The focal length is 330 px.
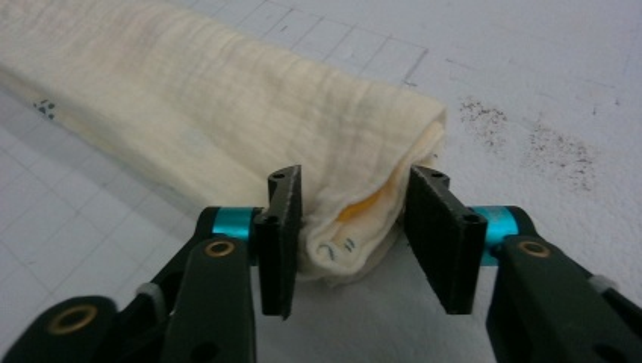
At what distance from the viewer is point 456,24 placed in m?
0.159

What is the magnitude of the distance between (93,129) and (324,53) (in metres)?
0.107

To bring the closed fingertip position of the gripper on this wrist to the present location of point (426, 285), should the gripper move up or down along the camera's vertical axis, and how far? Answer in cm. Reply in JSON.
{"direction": "down", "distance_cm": 2.5}

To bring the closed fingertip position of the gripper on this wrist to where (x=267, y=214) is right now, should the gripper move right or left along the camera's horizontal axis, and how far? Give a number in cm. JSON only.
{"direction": "left", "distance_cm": 2.1}

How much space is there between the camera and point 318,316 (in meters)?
0.097

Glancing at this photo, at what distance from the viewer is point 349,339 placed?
0.093 metres

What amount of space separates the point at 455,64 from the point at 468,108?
2.6 cm

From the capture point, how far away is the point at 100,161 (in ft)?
0.452

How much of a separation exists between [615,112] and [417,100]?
0.277ft

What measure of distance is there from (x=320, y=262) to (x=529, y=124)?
99 mm

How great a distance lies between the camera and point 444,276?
73mm

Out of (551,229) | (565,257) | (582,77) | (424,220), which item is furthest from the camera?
(582,77)

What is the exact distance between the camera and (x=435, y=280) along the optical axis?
0.254ft

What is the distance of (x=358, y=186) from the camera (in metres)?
0.095

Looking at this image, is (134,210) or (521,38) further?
(521,38)

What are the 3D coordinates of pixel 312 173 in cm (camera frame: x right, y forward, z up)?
(-0.2, 10.2, 0.2)

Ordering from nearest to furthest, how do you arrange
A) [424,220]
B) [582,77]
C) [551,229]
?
[424,220], [551,229], [582,77]

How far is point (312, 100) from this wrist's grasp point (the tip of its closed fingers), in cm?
3.7

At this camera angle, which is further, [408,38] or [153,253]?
[408,38]

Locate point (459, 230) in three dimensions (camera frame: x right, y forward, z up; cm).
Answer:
(2.8, 6.6, -1.0)

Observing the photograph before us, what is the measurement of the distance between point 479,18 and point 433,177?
0.117 metres

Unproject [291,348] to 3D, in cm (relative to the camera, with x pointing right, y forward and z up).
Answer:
(-0.8, 9.4, -4.8)

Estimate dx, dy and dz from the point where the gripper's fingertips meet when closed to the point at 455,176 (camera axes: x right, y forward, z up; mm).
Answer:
(38, 3, 8)

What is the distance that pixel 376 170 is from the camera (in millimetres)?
96

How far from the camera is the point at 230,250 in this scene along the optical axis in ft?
0.219

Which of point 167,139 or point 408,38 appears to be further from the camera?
point 408,38
